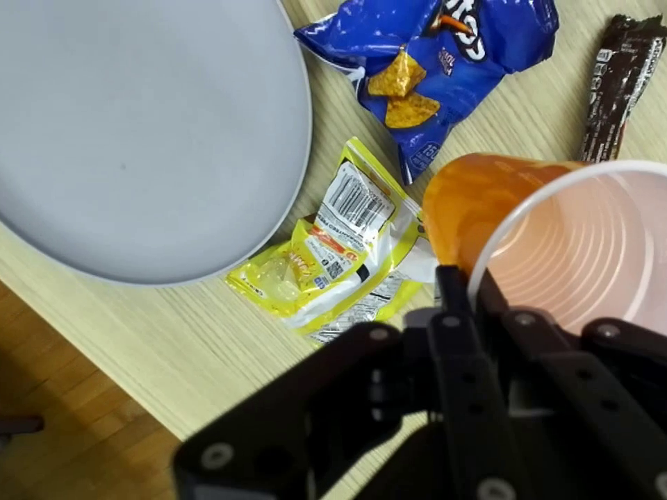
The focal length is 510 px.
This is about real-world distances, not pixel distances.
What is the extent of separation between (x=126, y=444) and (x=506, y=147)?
175.5cm

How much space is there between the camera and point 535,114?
323 mm

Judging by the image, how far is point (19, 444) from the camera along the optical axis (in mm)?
1765

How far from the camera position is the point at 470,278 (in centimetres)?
15.2

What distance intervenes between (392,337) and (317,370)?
0.069ft

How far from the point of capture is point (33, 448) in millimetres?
1770

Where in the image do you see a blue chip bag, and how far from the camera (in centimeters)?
(434, 69), 28.2 centimeters

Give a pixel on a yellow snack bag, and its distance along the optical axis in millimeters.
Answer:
(344, 250), 330 millimeters

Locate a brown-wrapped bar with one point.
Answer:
(621, 86)

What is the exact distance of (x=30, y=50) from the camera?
351 millimetres

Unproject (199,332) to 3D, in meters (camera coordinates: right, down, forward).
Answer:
(-0.111, 0.068, 0.430)

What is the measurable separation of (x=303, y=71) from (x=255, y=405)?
26.3 cm

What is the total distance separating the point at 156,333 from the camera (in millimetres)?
437

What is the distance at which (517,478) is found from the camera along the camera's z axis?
7.0cm

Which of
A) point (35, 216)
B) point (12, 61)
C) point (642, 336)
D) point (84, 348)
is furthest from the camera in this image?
point (84, 348)

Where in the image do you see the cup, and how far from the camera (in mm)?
(615,244), 187 mm

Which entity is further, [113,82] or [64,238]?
[64,238]

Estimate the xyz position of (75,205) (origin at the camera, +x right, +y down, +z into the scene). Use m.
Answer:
(-0.190, -0.033, 0.392)

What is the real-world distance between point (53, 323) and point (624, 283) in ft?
1.427

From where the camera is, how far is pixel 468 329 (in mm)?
122

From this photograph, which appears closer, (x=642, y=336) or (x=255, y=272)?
(x=642, y=336)
